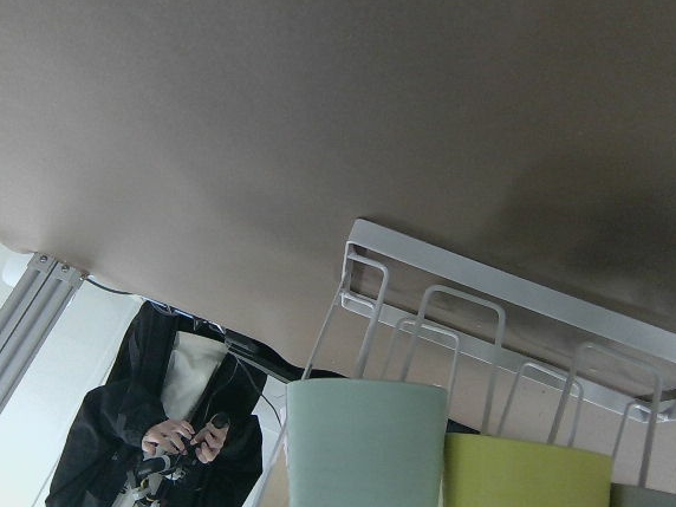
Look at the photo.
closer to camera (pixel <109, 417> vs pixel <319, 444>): Pixel <319, 444>.
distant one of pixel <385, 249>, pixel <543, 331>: Pixel <543, 331>.
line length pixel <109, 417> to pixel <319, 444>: 58.6 inches.
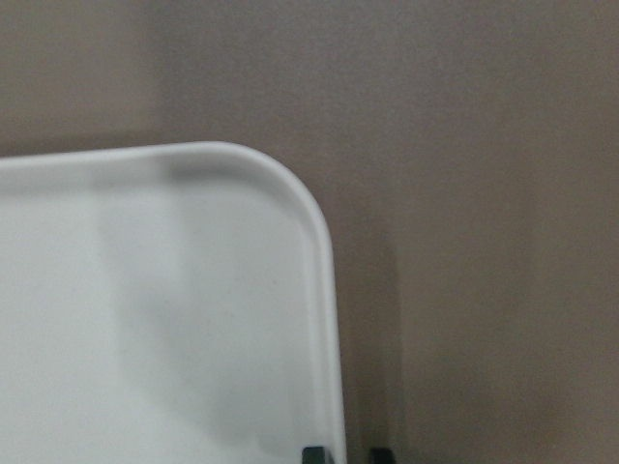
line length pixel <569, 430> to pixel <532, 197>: 3.0 inches.
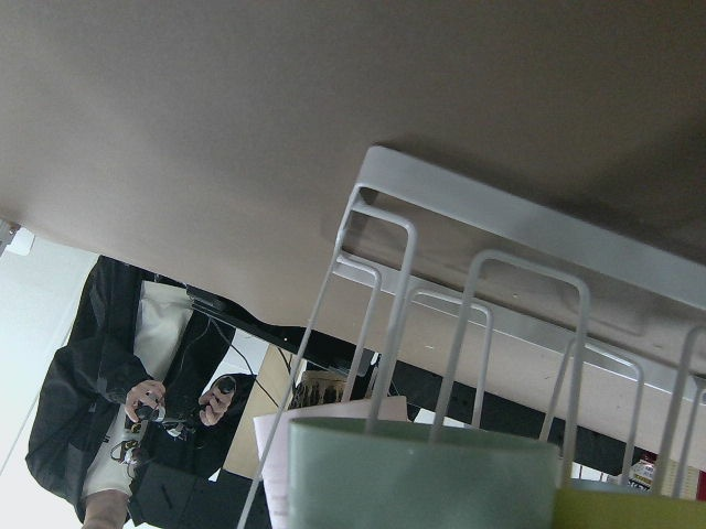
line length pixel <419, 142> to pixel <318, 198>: 3.1 inches.
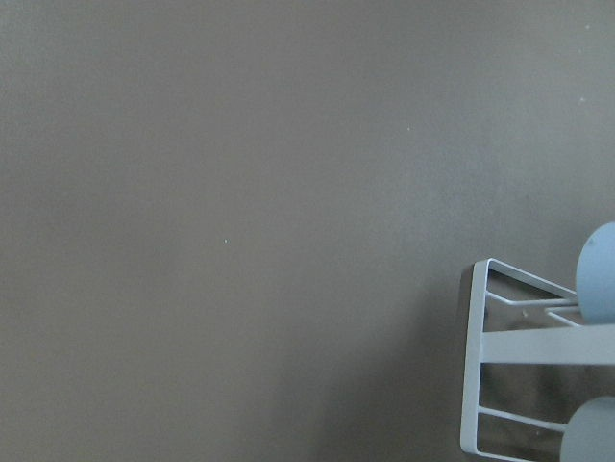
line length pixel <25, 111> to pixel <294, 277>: 7.0 inches.
